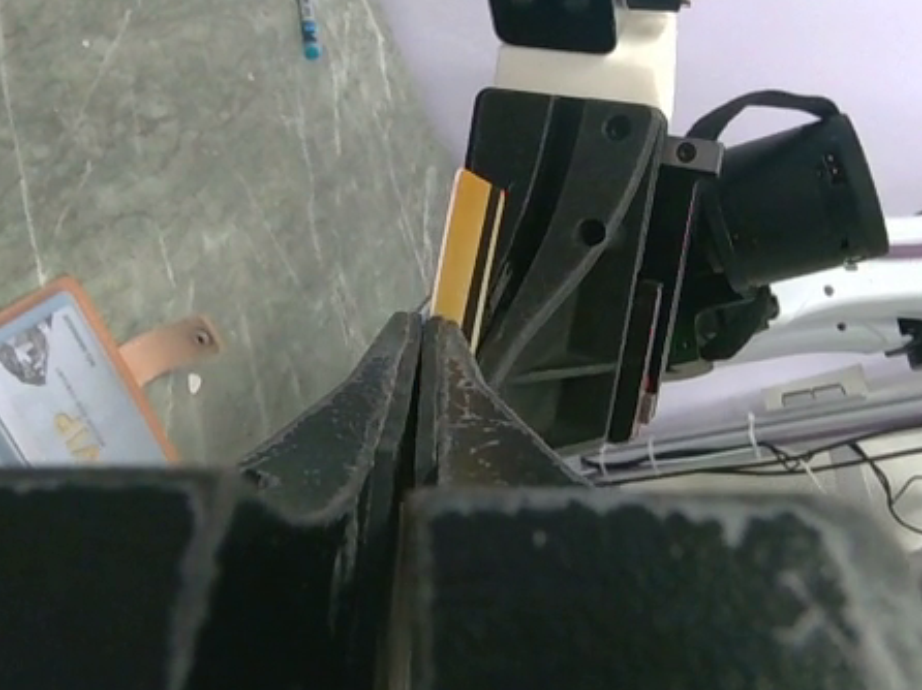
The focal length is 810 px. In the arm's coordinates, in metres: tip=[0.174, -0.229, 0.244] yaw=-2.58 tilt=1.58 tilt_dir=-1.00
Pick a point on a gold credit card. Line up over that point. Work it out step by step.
Gold credit card: pixel (474, 203)
Spot straight below the gripper: left of the image
Gap right in the image ≈ -0.005 m, after correcting for the viewing angle (in raw pixels, the point is right of the landing spot)
Gap up in the image ≈ 0.027 m
Image right, in the arm's axes = (cos(yaw), sin(yaw)) = (cos(-2.58), sin(-2.58)) = (-0.846, -0.533)
Image up, in the arm's axes = (-sin(yaw), cos(yaw)) = (0.533, -0.846)
Move = gap right · image right + gap up · image up = -0.005 · (-0.846, -0.533) + 0.027 · (0.533, -0.846) = (0.019, -0.020) m
Goal = tip + move = (0.174, -0.229) + (0.019, -0.020) = (0.193, -0.249) m
Length of the move = √(0.019² + (-0.020)²) = 0.028 m
Lined up before moving (within 0.02 m)? 0.028 ≥ 0.02, so no
